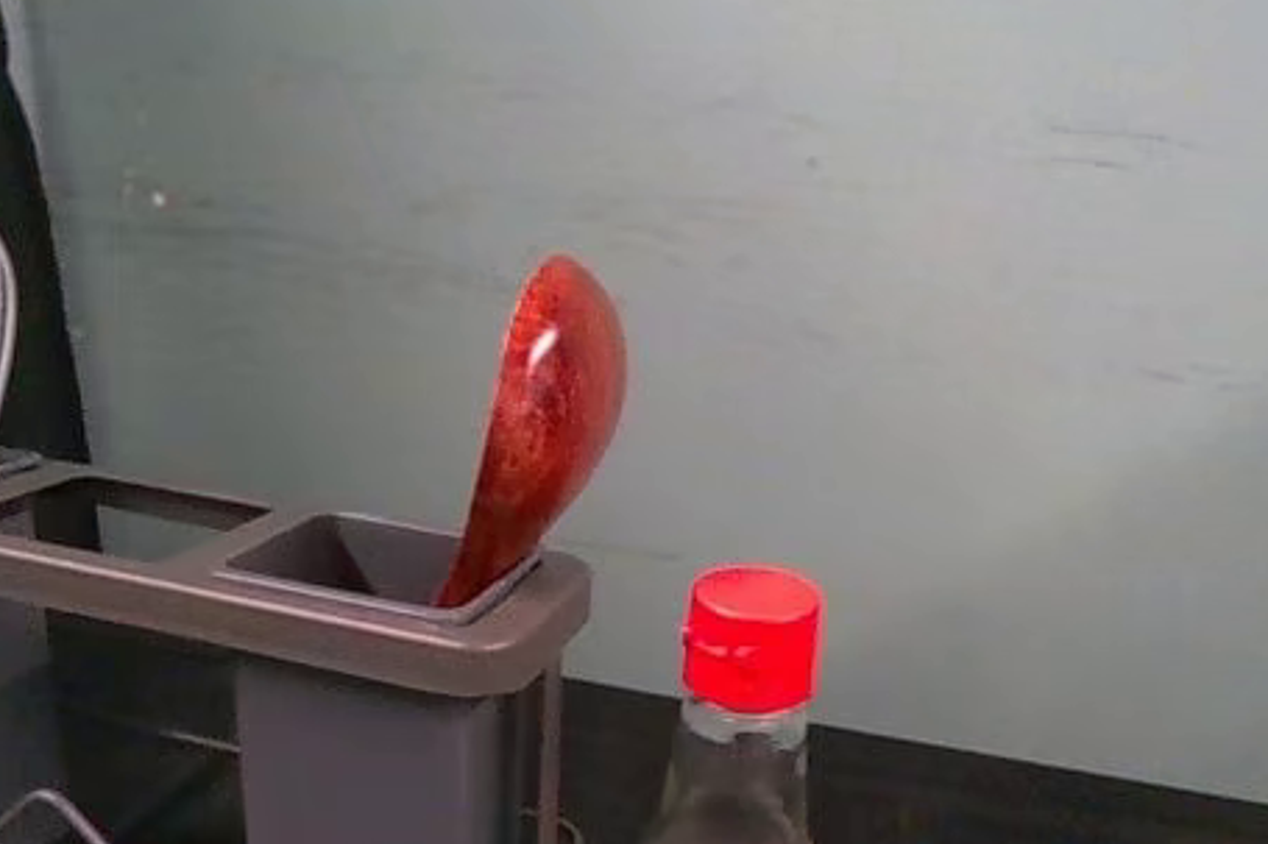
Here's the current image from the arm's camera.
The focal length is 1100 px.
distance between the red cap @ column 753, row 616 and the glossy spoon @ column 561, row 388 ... 6.0cm
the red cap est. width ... 2.8cm
